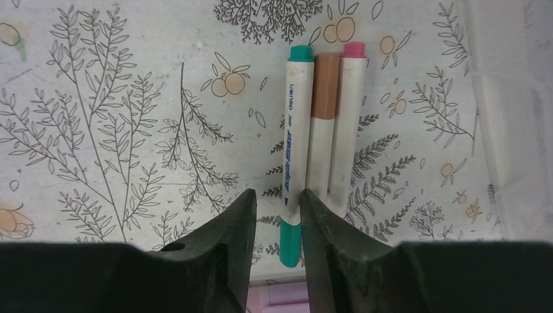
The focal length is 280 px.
<question>Is it the case that the spot at pixel (142, 56) is closer to the camera than the spot at pixel (445, 171)? Yes or no?</question>
<answer>Yes</answer>
<question>Is the spot at pixel (537, 77) set back farther from the camera than the spot at pixel (256, 34)? Yes or no?</question>
<answer>Yes</answer>
<question>Give the depth of the spot at pixel (151, 30) relative to the camera. No need to be exact. Write numbers in words.</question>
<answer>Five inches</answer>
<question>Verify: the spot at pixel (514, 179) has smaller depth from the camera than the spot at pixel (72, 120). Yes or no?</question>
<answer>No</answer>
